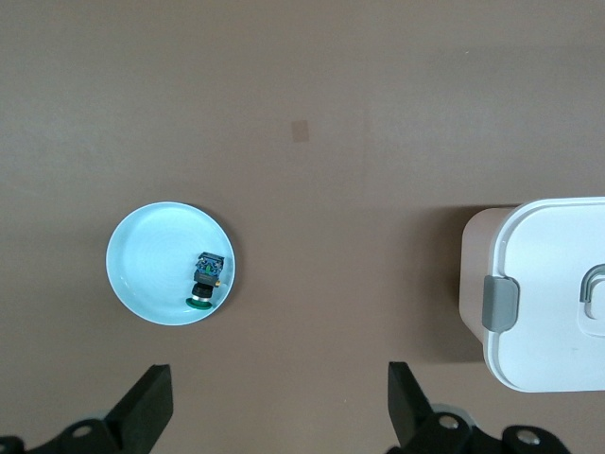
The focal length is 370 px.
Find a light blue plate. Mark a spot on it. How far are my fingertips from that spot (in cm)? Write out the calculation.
Where the fingertips would meet: pixel (282, 369), depth ~ 16.4 cm
Light blue plate: pixel (156, 245), depth ~ 54.0 cm
Ahead = object depth - fingertip depth = 54.0 - 16.4 = 37.6 cm
Right of the fingertips ~ -21.0 cm
Down from the fingertips ~ -4.1 cm
Straight-line distance = sqrt(ahead**2 + right**2 + down**2) = sqrt(37.6**2 + (-21.0)**2 + (-4.1)**2) = 43.3 cm
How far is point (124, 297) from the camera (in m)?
0.540
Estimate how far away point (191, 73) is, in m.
0.507
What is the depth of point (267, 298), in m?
0.561
